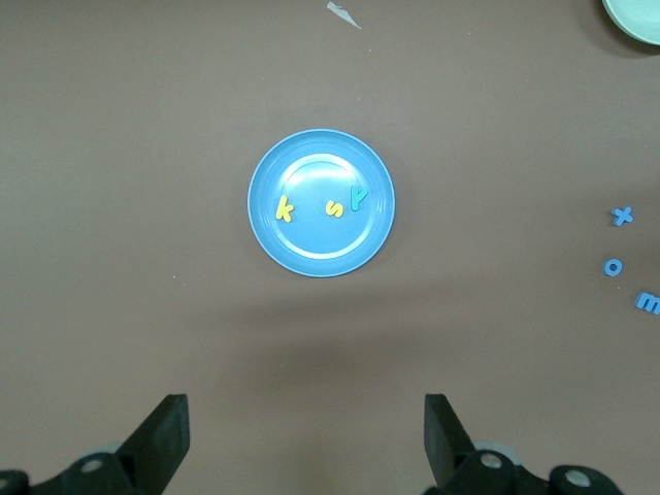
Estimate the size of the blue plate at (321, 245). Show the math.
Real span ≈ 19.8 cm
Opposite edges: (321, 129), (321, 276)
Span in pixels = 276 − 129 = 147 px
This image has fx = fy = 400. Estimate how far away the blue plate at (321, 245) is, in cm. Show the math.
Distance from the camera = focal length × real span / span in pixels = 400 × 19.8 / 147 = 53.9 cm
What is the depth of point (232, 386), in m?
0.59
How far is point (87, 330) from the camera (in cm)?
57.7
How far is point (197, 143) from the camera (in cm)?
54.9
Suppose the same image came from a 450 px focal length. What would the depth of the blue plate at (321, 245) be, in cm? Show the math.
Distance from the camera = focal length × real span / span in pixels = 450 × 19.8 / 147 = 60.6 cm
